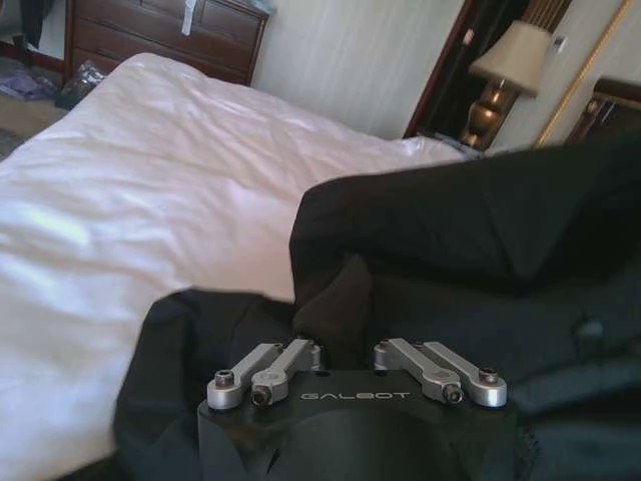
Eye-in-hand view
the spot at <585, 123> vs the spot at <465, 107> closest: the spot at <585, 123>
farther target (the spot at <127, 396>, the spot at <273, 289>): the spot at <273, 289>
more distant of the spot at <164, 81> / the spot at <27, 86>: the spot at <27, 86>
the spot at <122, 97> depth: 88.7cm
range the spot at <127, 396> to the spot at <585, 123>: 239.3cm
